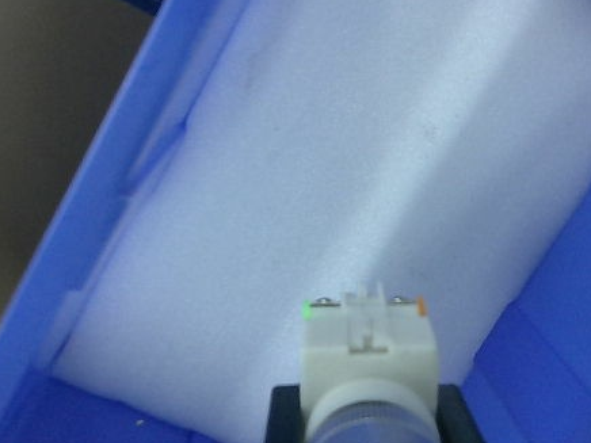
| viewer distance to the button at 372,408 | 13.5 centimeters |
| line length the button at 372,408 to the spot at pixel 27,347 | 9.5 centimeters |
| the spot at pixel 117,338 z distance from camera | 29.9 centimeters |
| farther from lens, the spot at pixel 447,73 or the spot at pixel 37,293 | the spot at pixel 447,73 |
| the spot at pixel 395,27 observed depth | 26.7 centimeters |
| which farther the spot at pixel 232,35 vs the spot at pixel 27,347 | the spot at pixel 232,35 |
